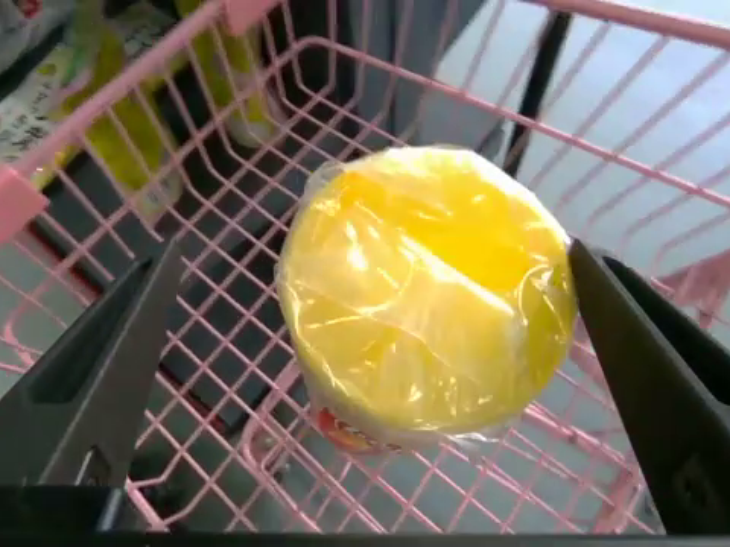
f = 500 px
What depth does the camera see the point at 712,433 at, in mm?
75 millimeters.
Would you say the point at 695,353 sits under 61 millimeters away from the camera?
No.
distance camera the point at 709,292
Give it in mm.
370 millimeters.
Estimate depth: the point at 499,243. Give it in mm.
117 millimeters.
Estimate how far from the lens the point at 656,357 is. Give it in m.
0.088 meters.
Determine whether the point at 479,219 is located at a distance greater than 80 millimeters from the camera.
Yes.
